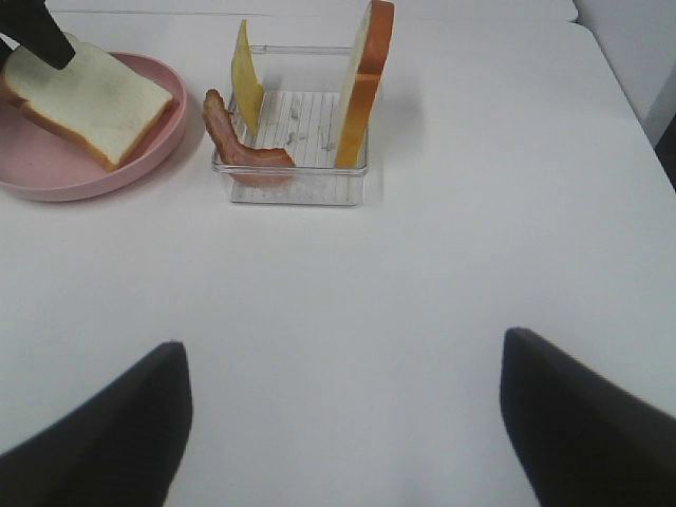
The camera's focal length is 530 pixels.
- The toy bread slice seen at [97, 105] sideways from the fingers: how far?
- left 210 millimetres
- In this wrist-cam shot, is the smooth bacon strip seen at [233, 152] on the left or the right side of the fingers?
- left
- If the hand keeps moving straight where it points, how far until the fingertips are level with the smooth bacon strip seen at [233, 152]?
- 346 millimetres
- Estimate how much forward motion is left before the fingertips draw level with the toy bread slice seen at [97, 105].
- 397 millimetres
